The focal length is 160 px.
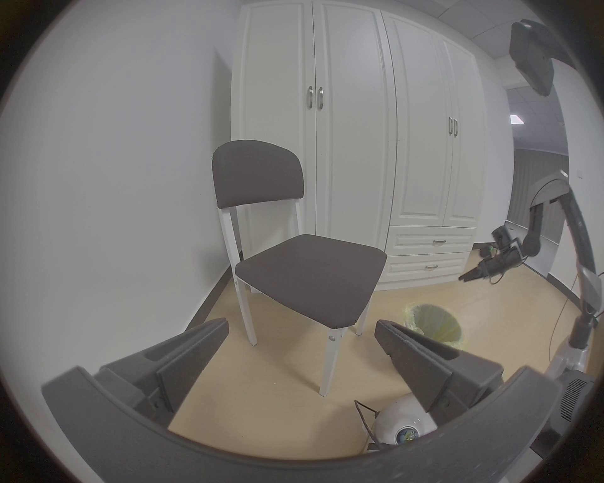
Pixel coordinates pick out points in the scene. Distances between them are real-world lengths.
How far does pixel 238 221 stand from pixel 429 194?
41.25 inches

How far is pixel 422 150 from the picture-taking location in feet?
2.156

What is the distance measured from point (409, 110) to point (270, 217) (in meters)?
0.908

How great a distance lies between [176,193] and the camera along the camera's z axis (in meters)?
0.583

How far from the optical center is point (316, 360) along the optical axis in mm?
580

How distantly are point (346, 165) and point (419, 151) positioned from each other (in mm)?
418

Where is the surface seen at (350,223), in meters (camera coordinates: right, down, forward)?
(0.250, -0.094, 0.811)

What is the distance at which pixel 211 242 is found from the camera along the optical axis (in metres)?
0.900

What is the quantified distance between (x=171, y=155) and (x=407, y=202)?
45.18 inches

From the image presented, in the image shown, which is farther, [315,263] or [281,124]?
[281,124]

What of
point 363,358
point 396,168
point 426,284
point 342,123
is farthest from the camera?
point 426,284

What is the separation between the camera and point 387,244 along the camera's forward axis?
0.855 meters

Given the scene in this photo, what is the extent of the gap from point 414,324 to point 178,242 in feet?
3.280

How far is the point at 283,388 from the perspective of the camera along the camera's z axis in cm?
46.6

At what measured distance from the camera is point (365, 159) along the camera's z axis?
69.2cm

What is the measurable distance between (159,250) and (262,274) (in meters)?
0.447

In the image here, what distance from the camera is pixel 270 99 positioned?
1.917 feet

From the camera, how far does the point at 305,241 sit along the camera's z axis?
2.065ft

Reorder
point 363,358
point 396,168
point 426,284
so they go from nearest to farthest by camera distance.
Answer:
point 363,358 → point 396,168 → point 426,284

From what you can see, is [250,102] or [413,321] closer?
[413,321]

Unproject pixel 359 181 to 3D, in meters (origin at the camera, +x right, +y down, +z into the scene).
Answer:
(0.278, -0.292, 0.731)

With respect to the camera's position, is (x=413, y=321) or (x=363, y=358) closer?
(x=413, y=321)

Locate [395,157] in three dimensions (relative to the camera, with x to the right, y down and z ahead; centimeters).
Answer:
(46.0, -41.9, 68.0)
